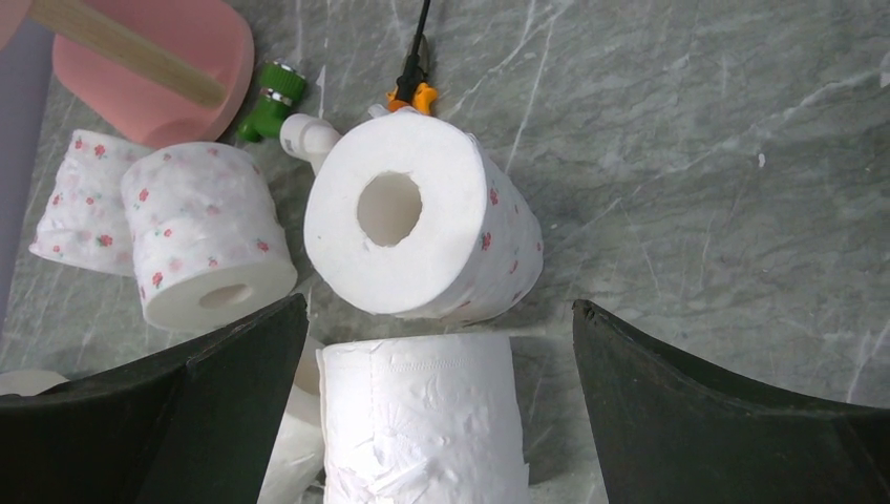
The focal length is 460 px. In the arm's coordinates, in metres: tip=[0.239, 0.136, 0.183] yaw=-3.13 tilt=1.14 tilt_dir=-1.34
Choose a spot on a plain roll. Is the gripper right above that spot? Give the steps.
Plain roll: at (421, 424)
Where the gripper would land: (558, 329)
Gap right in the picture: about -0.046 m
Gap up in the picture: about -0.048 m
Picture right, in the arm's axes = (cos(yaw), sin(yaw)) = (cos(-3.13), sin(-3.13)) = (-1.000, -0.012)
Picture up, in the arm's axes = (-sin(yaw), cos(yaw)) = (0.012, -1.000)
Move = gap right * picture right + gap up * picture up = -0.046 * (-1.000, -0.012) + (-0.048) * (0.012, -1.000) = (0.045, 0.049) m
Target = tip + move = (0.239, 0.136) + (0.045, 0.049) = (0.284, 0.185) m
Length of the move = sqrt(0.045^2 + 0.049^2) = 0.067 m
Lined up (within 0.02 m)? 0.067 >= 0.02, so no
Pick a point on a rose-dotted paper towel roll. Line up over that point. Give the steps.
Rose-dotted paper towel roll: at (211, 256)
Where the gripper would land: (558, 329)
Gap right in the picture: about -0.216 m
Gap up in the picture: about 0.051 m
Picture right, in the arm's axes = (cos(yaw), sin(yaw)) = (cos(-3.13), sin(-3.13)) = (-1.000, -0.012)
Picture up, in the arm's axes = (-sin(yaw), cos(yaw)) = (0.012, -1.000)
Move = gap right * picture right + gap up * picture up = -0.216 * (-1.000, -0.012) + 0.051 * (0.012, -1.000) = (0.217, -0.048) m
Target = tip + move = (0.239, 0.136) + (0.217, -0.048) = (0.456, 0.088) m
Length of the move = sqrt(0.217^2 + (-0.048)^2) = 0.222 m
Already lined up (within 0.02 m)? 0.222 >= 0.02, so no
